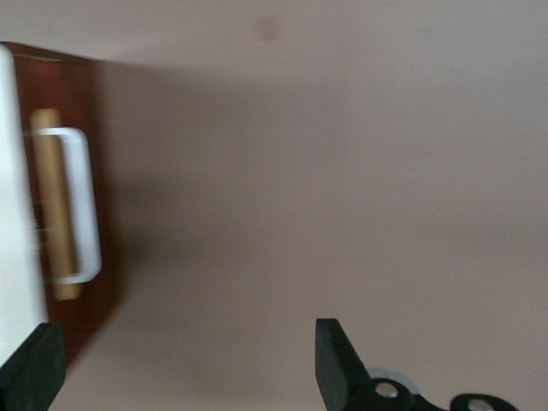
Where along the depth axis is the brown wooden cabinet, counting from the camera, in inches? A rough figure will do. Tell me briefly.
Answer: 19 in, roughly.
